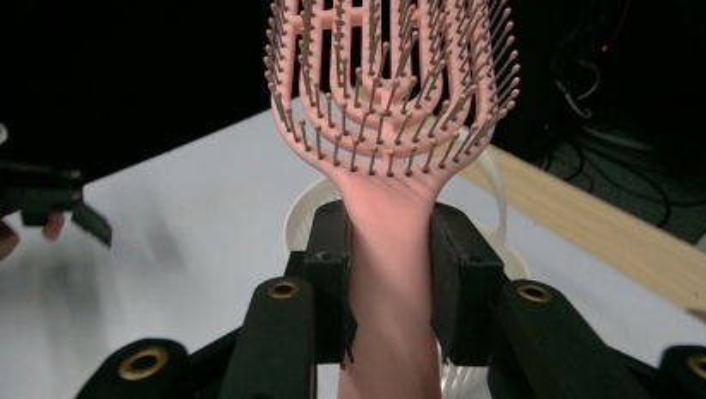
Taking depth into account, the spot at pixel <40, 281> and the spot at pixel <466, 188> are 45.0 centimetres apart.
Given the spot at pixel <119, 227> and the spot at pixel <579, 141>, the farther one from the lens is the spot at pixel <579, 141>.
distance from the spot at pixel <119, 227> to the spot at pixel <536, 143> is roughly 138.2 centimetres
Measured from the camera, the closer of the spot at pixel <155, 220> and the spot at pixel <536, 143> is the spot at pixel <155, 220>.
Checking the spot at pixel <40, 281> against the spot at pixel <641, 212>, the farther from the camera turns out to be the spot at pixel <641, 212>.
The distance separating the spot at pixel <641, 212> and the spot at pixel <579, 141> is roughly 39.4 centimetres.
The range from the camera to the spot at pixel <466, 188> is 41.1 centimetres.
